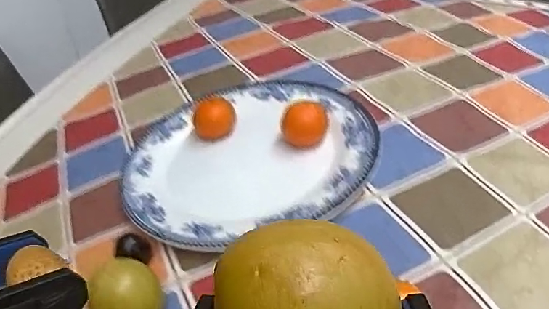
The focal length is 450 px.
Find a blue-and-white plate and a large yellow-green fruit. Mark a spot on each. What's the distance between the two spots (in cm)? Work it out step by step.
Blue-and-white plate: pixel (194, 193), depth ≈ 34.5 cm
Large yellow-green fruit: pixel (306, 299), depth ≈ 9.5 cm
Gap across the image ≈ 9.3 cm
Depth gap = 34.5 - 9.5 = 25.0 cm
Distance = sqrt(gap across the image^2 + depth gap^2) = sqrt(9.3^2 + 25.0^2) = 26.7 cm
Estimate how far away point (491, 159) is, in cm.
34.1
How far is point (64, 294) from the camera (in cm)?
13.3
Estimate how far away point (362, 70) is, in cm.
47.6
